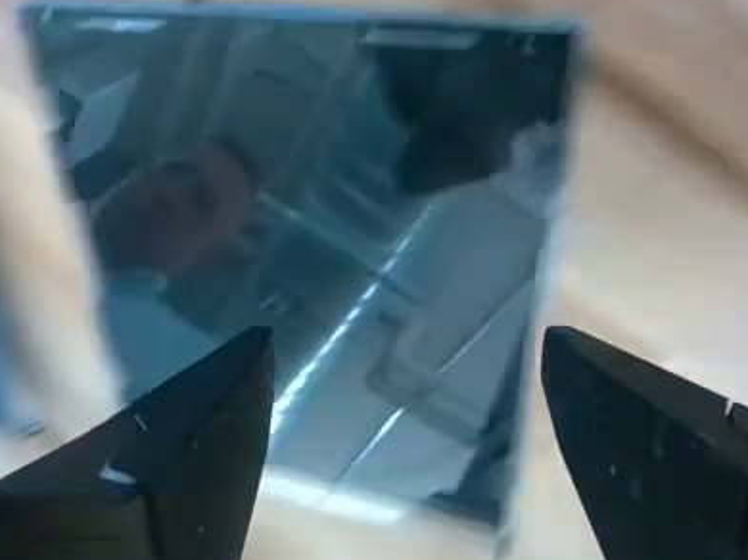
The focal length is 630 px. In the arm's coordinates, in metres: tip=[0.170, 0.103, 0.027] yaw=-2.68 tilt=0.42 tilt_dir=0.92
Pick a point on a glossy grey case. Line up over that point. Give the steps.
Glossy grey case: pixel (330, 200)
Spot straight below the gripper: (471, 268)
Gap right in the image ≈ -0.032 m
Gap up in the image ≈ 0.012 m
Image right, in the arm's axes = (cos(yaw), sin(yaw)) = (cos(-2.68), sin(-2.68)) = (-0.895, -0.445)
Image up, in the arm's axes = (-sin(yaw), cos(yaw)) = (0.445, -0.895)
Move = gap right × image right + gap up × image up = -0.032 × (-0.895, -0.445) + 0.012 × (0.445, -0.895) = (0.034, 0.003) m
Target = tip + move = (0.170, 0.103) + (0.034, 0.003) = (0.204, 0.106) m
Length of the move = √(0.034² + 0.003²) = 0.034 m
Lined up already (within 0.02 m)? 0.034 ≥ 0.02, so no
